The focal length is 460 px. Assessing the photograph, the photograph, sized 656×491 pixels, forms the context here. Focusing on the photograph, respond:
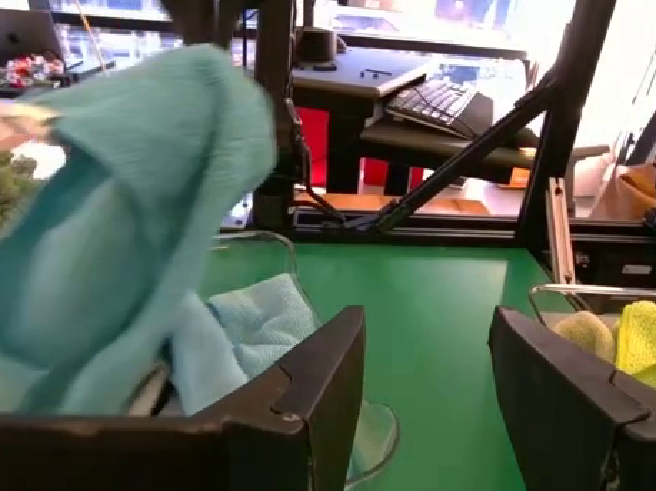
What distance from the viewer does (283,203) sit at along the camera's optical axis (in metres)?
0.598

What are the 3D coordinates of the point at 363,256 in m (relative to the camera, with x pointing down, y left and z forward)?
(0.014, -0.047, 0.590)

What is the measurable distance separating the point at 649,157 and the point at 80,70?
7.076 feet

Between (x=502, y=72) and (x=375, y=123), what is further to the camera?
(x=502, y=72)

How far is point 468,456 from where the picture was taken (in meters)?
0.339

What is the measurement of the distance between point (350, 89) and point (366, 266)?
44.1cm

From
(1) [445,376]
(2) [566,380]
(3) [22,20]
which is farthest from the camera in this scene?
(3) [22,20]

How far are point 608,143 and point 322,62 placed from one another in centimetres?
85.5

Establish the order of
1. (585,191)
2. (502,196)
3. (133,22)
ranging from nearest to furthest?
1. (502,196)
2. (585,191)
3. (133,22)

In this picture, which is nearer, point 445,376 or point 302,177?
point 445,376

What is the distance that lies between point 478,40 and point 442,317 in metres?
2.995

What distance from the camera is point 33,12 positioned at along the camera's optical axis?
1.895m

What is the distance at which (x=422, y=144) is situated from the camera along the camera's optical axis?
2.782 feet

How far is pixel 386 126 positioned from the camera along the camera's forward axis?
899 mm

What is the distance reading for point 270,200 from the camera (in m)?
0.596

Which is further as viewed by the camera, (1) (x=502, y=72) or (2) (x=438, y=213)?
(1) (x=502, y=72)

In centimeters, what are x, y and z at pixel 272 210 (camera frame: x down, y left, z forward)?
(-4.5, 7.0, 60.2)

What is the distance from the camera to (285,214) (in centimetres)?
60.5

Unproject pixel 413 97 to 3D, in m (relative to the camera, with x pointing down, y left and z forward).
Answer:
(-0.317, -0.185, 0.978)

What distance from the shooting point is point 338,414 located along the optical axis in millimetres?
76

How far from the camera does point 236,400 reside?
0.215 ft

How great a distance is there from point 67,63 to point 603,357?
228.6 centimetres

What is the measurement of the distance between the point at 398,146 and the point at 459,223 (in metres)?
0.264
